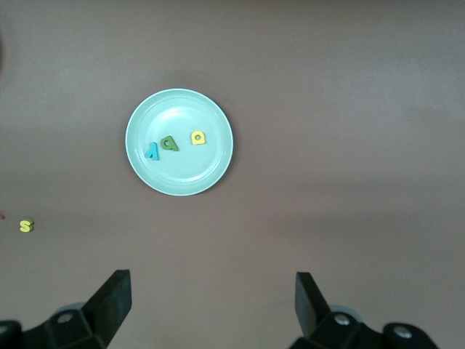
**For a 35 cm opening, is the blue plate @ 182,165 narrow enough? Return a boolean.**
true

**How far is the blue plate @ 182,165 from where the picture was taken? Roughly is fine.**
I'd estimate 55 cm.

